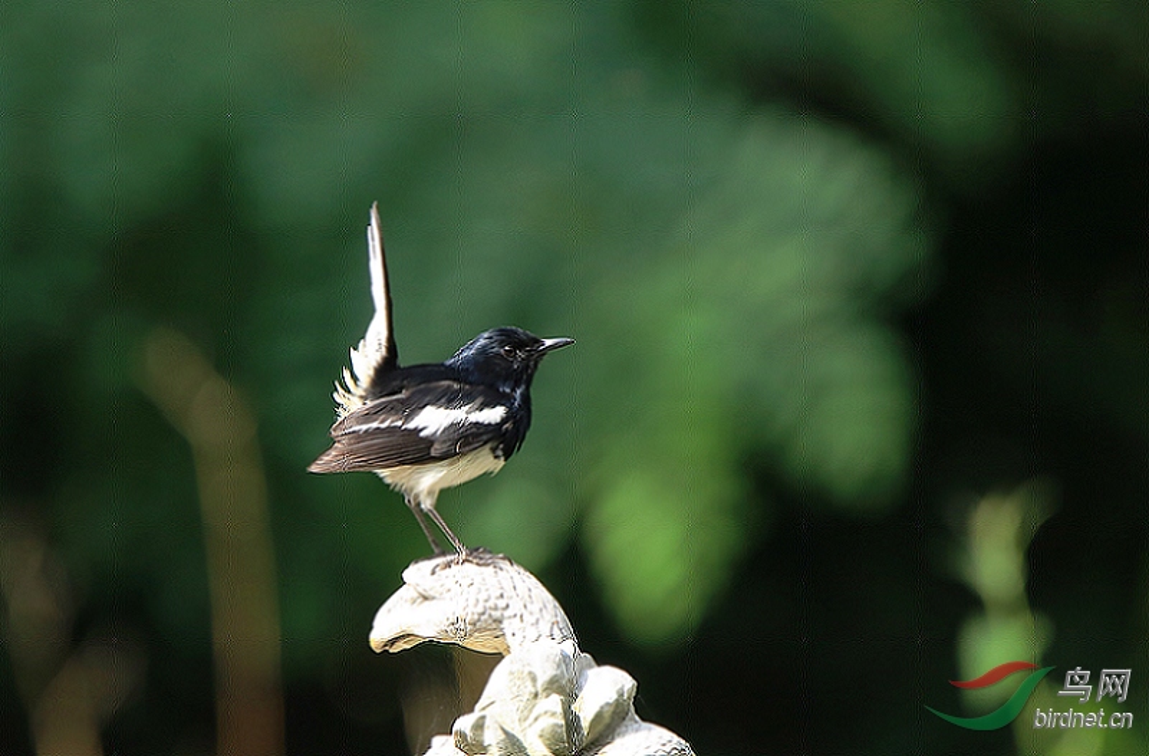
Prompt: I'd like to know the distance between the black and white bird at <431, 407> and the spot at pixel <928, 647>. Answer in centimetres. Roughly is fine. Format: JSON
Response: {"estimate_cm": 47}

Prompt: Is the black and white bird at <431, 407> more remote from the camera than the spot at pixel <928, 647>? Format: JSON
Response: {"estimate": false}

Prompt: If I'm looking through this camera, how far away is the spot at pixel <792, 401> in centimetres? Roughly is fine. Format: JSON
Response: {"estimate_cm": 103}

